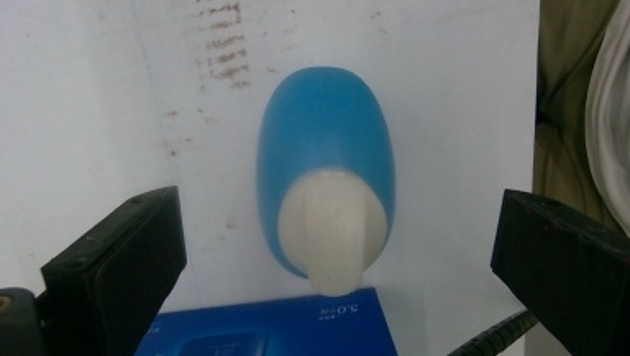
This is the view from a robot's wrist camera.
[request] How far do you reckon the bottle at (324, 136) is from the box at (283, 333) in m? Answer in JSON.
[reply] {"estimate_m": 0.207}
[request] How far do you reckon point (179, 23) is from point (166, 343) in m? Answer in JSON.
[reply] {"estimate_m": 0.253}
[request] How far do you reckon point (342, 45) is from point (330, 271) in m? Answer in JSON.
[reply] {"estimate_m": 0.220}
[request] How far do you reckon point (168, 174) is from point (110, 173) in m? Answer in JSON.
[reply] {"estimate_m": 0.048}
[request] Give me the depth of point (330, 271). (in m) Answer in JSON.
[reply] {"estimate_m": 0.102}
